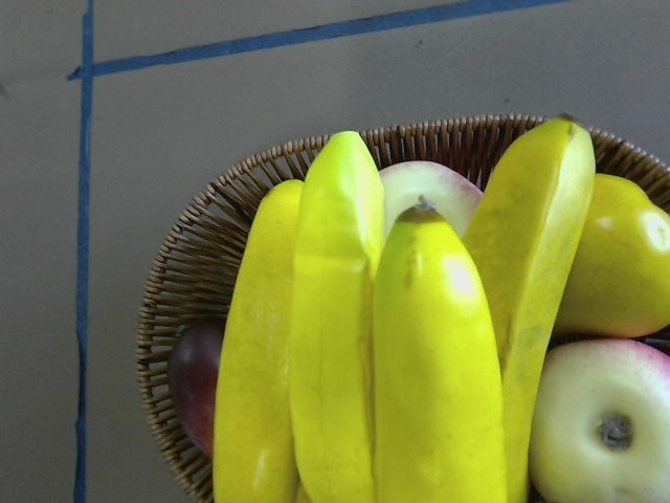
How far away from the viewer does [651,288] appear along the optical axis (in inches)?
7.64

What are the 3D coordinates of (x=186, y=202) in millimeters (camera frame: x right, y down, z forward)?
(-102, -32, 332)

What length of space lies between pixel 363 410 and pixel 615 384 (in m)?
0.107

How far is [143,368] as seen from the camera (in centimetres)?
28.0

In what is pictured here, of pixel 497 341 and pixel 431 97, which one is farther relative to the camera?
pixel 431 97

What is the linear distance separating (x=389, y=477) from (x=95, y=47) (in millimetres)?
359

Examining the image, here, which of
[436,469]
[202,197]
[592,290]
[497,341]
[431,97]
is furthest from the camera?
[431,97]

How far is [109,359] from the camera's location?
0.338 m

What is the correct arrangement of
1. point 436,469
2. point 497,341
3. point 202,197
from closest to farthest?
point 436,469, point 497,341, point 202,197

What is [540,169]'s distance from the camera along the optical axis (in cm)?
18.0

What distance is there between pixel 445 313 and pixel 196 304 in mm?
190

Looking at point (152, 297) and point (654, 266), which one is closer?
point (654, 266)

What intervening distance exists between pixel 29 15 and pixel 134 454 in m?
0.341

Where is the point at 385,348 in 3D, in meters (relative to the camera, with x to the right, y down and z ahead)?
(0.016, 0.031, 0.154)

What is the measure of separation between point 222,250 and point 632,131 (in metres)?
0.245

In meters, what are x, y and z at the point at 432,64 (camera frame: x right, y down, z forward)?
(0.059, -0.114, 0.298)

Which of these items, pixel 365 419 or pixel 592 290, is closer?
pixel 365 419

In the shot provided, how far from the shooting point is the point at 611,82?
273mm

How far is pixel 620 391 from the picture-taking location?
0.191m

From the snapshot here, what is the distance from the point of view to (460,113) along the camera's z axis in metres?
0.292

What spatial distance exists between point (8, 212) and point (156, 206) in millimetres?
128

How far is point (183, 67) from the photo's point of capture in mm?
339

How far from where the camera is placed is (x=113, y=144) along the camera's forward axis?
349 millimetres
